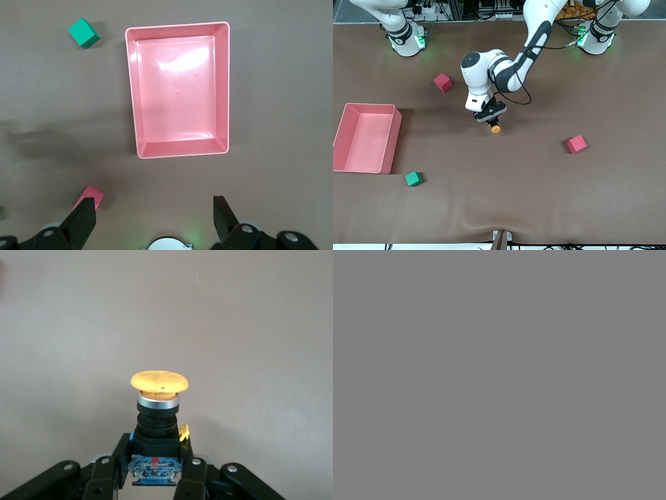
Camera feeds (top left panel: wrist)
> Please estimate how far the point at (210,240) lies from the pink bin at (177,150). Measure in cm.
39.9 cm
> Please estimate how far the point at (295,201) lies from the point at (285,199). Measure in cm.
3.6 cm
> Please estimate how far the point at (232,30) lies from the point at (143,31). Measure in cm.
24.5 cm
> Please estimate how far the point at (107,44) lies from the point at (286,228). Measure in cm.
84.9 cm
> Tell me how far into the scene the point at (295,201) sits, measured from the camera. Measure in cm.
68.1 cm
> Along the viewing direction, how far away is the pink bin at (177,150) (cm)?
55.9 cm
